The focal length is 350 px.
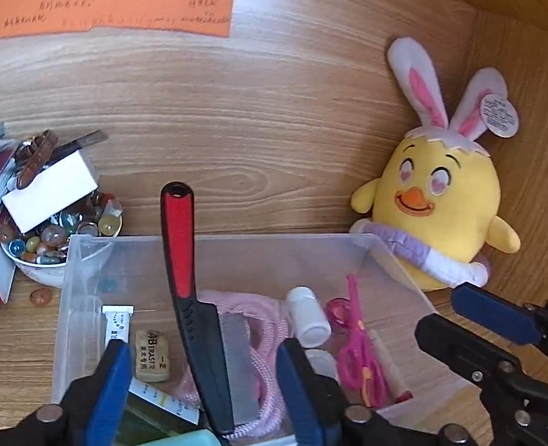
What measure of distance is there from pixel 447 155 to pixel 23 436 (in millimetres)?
381

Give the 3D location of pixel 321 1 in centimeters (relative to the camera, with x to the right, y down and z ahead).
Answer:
(5.8, -21.9, 29.1)

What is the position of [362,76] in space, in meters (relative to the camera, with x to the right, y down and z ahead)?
(0.105, -0.164, 0.356)

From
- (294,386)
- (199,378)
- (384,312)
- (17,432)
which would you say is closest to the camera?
(17,432)

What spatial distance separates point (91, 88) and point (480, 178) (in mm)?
383

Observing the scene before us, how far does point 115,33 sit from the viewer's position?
0.784 feet

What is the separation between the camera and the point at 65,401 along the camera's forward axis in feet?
0.226

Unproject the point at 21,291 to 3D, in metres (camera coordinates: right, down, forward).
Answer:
(-0.222, 0.057, 0.240)

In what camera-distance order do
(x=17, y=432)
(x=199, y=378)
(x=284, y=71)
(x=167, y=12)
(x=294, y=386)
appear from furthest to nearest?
(x=284, y=71), (x=167, y=12), (x=199, y=378), (x=294, y=386), (x=17, y=432)

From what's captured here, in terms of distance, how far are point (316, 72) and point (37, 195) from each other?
0.286 meters

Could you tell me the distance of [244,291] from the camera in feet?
0.964

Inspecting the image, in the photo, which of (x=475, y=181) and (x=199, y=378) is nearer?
(x=199, y=378)

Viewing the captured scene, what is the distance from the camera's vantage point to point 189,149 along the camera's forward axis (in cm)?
32.7

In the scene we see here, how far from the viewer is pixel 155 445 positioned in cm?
12.8

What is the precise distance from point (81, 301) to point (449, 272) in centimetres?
32.0

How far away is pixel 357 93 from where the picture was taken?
36.6 cm

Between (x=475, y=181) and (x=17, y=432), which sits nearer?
(x=17, y=432)

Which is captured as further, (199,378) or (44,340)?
(44,340)

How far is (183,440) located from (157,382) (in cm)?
9.1

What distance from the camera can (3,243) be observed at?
21.0cm

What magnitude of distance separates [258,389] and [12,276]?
233 mm

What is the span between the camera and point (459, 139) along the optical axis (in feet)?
1.092

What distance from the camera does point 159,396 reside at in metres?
0.157
